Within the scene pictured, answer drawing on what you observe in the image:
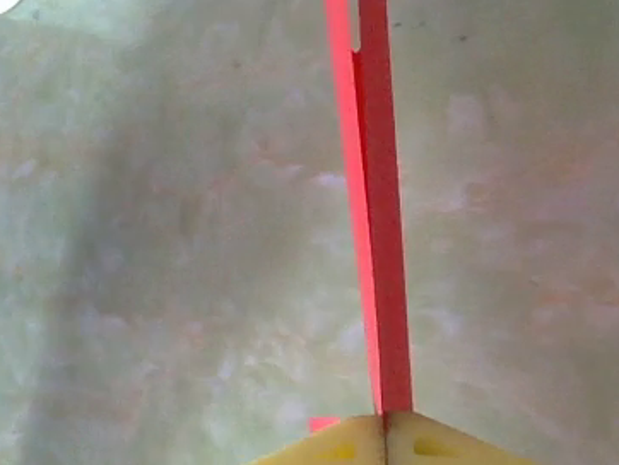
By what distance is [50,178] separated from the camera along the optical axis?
15.08 inches

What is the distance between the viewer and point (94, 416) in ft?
1.156

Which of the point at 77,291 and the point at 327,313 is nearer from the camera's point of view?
the point at 327,313

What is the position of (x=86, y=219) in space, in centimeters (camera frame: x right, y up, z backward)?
(-11.5, 0.7, -35.8)

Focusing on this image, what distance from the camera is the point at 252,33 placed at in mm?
274

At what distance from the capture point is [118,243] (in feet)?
1.108

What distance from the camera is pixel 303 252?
255 mm

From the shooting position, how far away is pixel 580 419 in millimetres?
185

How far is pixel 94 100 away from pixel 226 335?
15.2 centimetres

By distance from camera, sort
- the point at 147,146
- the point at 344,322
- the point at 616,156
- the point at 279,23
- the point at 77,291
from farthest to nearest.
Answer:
1. the point at 77,291
2. the point at 147,146
3. the point at 279,23
4. the point at 344,322
5. the point at 616,156

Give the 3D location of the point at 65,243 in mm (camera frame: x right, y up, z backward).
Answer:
(-130, -5, -371)

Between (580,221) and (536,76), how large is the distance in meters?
0.045

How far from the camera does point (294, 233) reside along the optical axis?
25.8cm

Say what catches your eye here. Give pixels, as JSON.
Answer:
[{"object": "sheet", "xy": [371, 202]}]

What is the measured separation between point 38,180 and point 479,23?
0.282m

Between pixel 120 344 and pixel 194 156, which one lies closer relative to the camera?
pixel 194 156

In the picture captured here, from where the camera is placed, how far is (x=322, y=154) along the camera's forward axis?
9.79 inches

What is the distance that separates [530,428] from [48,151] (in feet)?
0.991
